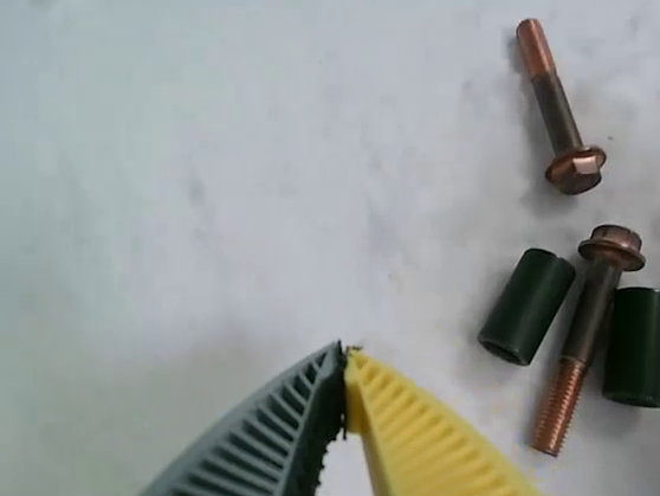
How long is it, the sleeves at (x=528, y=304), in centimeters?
3.7

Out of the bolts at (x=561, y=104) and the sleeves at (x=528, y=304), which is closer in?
sleeves

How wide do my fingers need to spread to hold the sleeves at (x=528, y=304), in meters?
0.017

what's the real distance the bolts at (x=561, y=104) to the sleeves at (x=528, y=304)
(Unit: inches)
3.1

